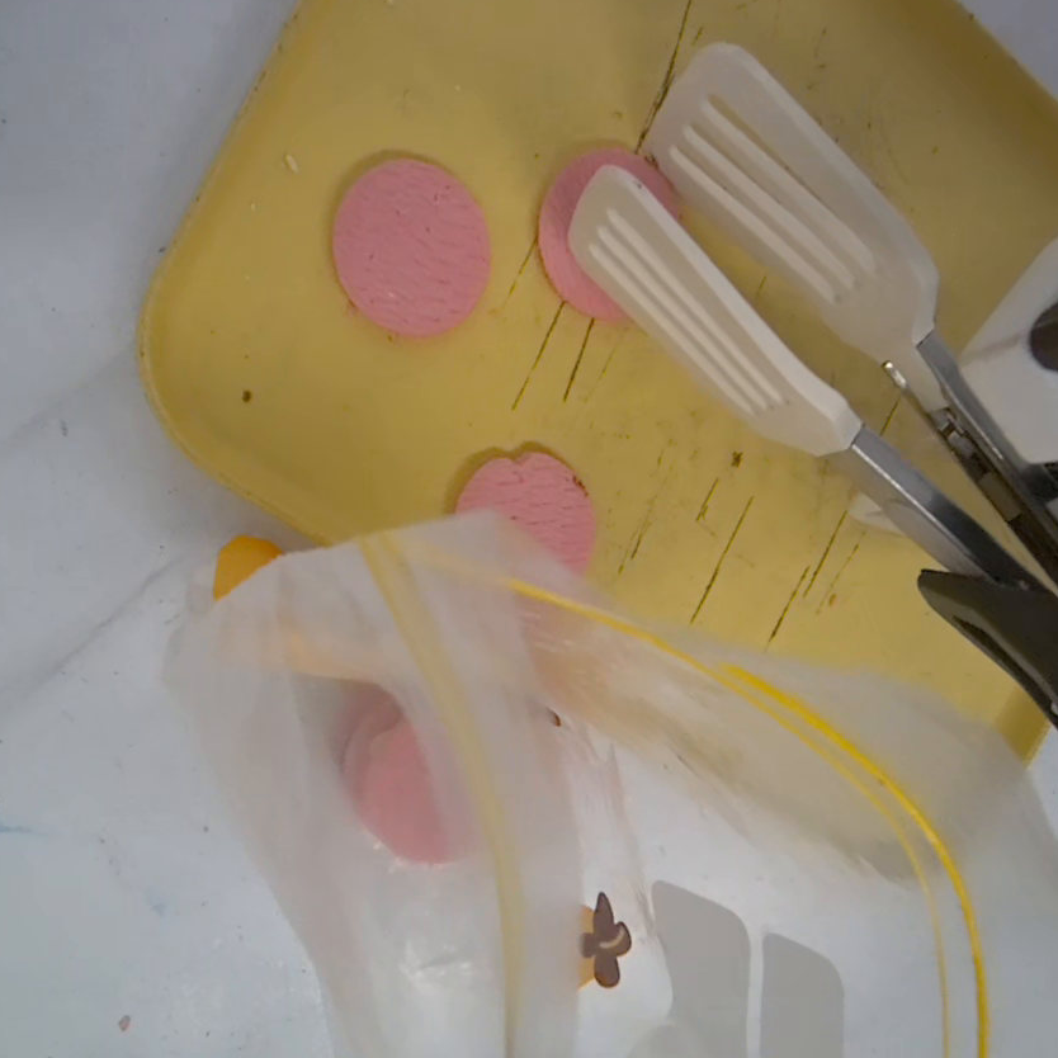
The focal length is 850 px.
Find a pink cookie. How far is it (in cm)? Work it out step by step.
Position in the image: (407, 217)
Opposite edges: (333, 247), (489, 247)
Size in the image = 489 - 333 = 156 px
Actual size ≈ 4.3 cm
Depth = focal length * actual size / size in the image = 850 * 4.3 / 156 = 23.4 cm
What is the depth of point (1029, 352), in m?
0.140
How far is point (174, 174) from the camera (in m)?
0.221
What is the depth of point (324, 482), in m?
0.240
